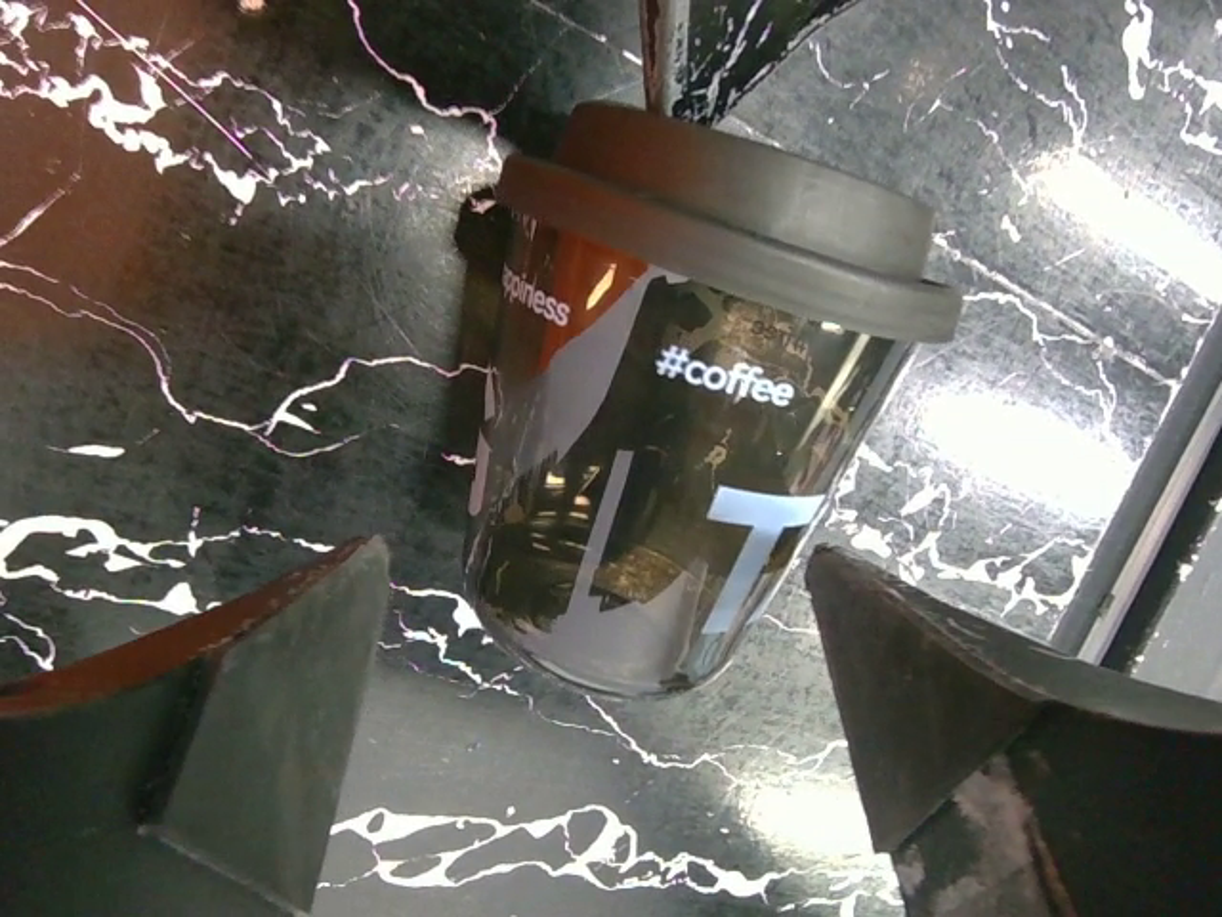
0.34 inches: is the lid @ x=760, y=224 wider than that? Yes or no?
yes

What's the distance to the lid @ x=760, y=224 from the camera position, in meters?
The depth is 0.110 meters.

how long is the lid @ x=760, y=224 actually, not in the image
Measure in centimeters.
Approximately 6.5 centimeters.

